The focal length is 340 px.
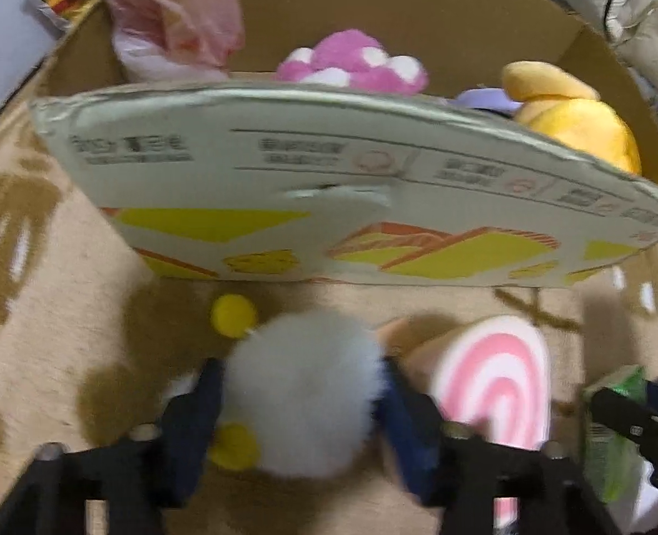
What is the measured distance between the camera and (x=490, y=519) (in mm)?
49

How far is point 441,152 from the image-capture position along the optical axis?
6.4 cm

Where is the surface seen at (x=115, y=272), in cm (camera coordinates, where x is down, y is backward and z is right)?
(0.2, -13.7, -9.8)

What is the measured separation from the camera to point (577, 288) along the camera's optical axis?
0.186m

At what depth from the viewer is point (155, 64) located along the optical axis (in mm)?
77

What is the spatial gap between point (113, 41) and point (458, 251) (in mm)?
134

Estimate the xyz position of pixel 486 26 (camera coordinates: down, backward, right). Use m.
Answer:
(-0.145, -0.153, 0.099)

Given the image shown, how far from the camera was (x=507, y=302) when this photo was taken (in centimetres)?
17.3

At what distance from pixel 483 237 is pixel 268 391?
87mm

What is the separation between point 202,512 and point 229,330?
7.9 centimetres

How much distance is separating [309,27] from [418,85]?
0.078 meters

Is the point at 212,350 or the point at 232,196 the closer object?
the point at 232,196

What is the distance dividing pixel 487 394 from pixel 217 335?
0.107m

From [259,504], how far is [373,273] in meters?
0.107

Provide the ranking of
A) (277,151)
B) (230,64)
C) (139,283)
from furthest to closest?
(230,64), (139,283), (277,151)

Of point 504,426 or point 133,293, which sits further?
point 133,293

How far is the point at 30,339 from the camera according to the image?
0.115m

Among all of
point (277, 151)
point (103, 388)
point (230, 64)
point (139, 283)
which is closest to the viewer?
point (277, 151)

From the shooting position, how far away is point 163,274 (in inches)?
5.36

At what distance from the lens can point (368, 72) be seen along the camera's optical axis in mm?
142

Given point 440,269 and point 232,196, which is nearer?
point 232,196

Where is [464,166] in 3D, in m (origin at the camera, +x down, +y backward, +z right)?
(-0.022, -0.069, 0.030)

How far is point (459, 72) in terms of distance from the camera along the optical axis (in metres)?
0.192
